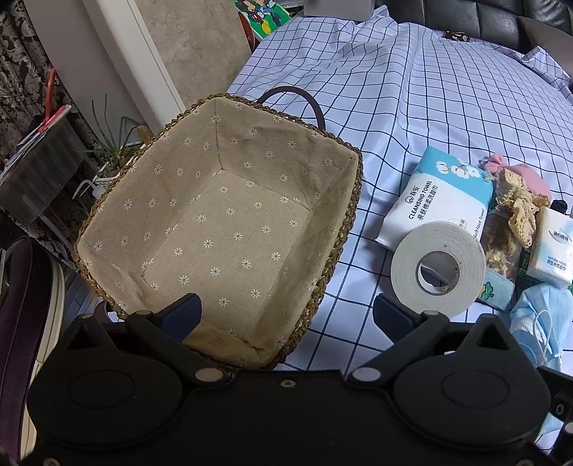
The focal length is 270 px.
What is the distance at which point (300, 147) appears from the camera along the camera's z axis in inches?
10.84

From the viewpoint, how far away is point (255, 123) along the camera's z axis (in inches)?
10.67

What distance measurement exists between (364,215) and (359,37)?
514 millimetres

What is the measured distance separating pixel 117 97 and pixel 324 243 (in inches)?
22.30

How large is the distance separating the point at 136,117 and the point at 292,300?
55.3 cm

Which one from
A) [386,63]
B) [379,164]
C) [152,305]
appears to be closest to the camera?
[152,305]

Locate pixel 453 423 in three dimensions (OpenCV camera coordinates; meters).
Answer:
(0.033, 0.039, 0.037)

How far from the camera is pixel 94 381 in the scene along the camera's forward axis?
46 mm

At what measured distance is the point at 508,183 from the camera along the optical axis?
22.2 cm

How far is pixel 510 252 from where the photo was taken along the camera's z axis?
208mm

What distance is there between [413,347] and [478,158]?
1.227ft

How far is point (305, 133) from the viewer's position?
10.36 inches

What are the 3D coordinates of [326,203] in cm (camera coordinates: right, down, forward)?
(3.8, -3.1, 27.0)

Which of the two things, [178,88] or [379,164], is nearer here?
[379,164]

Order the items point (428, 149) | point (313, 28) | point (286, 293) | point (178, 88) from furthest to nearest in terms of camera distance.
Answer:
point (313, 28), point (178, 88), point (428, 149), point (286, 293)

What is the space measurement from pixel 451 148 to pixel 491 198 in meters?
0.13

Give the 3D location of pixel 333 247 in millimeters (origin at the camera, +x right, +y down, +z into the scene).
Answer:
(33, 10, 201)

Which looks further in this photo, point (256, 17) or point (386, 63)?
point (256, 17)

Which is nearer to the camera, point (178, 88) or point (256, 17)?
point (178, 88)

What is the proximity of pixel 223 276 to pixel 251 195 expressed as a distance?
10.5cm

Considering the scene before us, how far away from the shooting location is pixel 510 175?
0.23 meters

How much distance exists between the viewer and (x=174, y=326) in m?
0.11

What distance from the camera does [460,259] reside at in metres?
0.20
